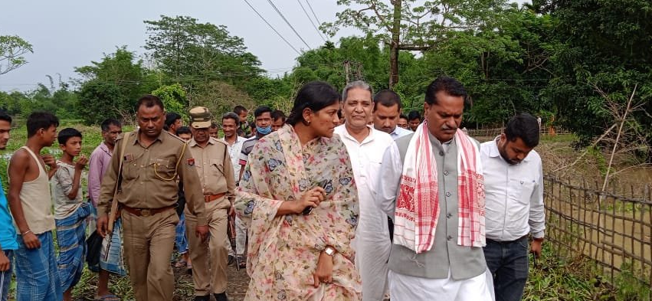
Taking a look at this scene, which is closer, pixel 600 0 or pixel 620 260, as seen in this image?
pixel 620 260

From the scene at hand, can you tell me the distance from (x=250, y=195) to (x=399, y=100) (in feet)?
6.81

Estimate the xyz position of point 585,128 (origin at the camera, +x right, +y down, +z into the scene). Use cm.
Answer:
(962, -82, 1818)

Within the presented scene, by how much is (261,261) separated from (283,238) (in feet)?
0.56

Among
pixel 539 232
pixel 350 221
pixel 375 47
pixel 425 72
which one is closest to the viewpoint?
pixel 350 221

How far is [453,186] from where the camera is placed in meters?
2.80

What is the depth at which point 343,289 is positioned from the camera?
8.91 ft

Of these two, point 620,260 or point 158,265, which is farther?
point 620,260

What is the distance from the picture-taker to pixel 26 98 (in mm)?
48315

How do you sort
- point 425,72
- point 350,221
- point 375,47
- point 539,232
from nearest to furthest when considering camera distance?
point 350,221, point 539,232, point 375,47, point 425,72

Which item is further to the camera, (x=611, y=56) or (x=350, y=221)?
(x=611, y=56)

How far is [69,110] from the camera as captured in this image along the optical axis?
53.2 m

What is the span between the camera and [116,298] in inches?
198

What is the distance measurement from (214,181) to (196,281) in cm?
100

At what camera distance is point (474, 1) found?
22017 mm

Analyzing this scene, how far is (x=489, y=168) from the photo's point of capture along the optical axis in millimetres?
3255

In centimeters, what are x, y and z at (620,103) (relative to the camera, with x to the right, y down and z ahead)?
(966, -154, 1609)

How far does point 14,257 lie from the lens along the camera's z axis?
12.1ft

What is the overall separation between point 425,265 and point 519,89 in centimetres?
2897

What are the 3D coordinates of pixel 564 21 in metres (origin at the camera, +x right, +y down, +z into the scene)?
(8.87, -4.79, 18.37)

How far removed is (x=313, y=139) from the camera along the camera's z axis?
2777mm

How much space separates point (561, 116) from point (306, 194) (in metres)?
20.0

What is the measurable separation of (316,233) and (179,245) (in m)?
4.20
